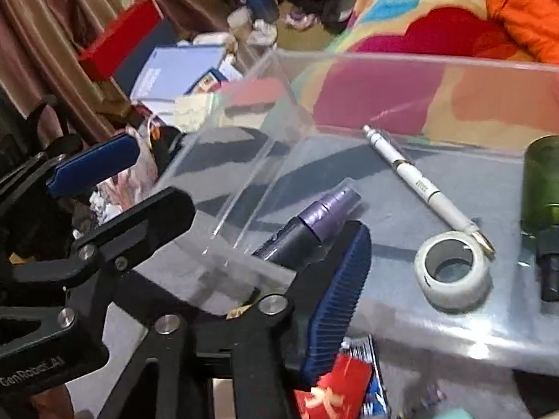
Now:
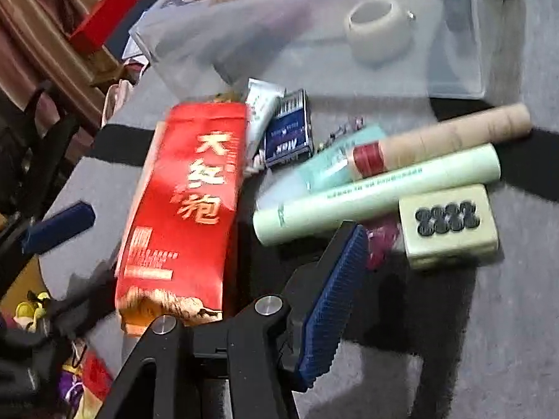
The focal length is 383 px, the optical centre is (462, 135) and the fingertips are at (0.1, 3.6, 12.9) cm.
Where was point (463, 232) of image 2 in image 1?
out of view
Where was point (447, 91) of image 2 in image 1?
[533, 365]
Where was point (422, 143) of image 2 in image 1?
out of view
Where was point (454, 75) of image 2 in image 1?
[539, 343]
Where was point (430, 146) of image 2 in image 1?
out of view
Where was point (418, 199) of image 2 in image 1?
out of view
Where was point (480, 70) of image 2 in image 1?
out of view
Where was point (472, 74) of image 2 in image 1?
out of view
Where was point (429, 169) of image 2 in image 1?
out of view
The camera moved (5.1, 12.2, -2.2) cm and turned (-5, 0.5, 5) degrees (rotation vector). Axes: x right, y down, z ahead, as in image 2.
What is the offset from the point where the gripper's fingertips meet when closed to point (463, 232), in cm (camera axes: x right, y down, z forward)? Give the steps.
Match in image 1: out of view, so can't triangulate
Depth ≈ 13.3 cm
Right of the camera = (x − centre x) × depth ÷ focal length = (463 − 462) × 13.3 ÷ 383 = 0.0 cm
Down from the camera = (y − centre y) × depth ÷ focal length = (232 − 135) × 13.3 ÷ 383 = 3.4 cm
From the fingertips = (right, down, depth) − fingertips = (0.0, 3.4, 13.3) − (0.1, 3.6, 12.9) = (-0.1, -0.2, 0.4) cm
Between the fingers? yes
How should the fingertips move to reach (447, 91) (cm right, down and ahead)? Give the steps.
Match in image 1: (533, 365)
Lens distortion: too large to triangulate
Depth ≈ 19.6 cm
Right of the camera = (x − centre x) × depth ÷ focal length = (447 − 462) × 19.6 ÷ 383 = -0.8 cm
Down from the camera = (y − centre y) × depth ÷ focal length = (91 − 135) × 19.6 ÷ 383 = -2.3 cm
From the fingertips = (right, down, depth) − fingertips = (-0.8, -2.3, 19.6) − (0.1, 3.6, 12.9) = (-0.9, -5.9, 6.7) cm
Between the fingers? no
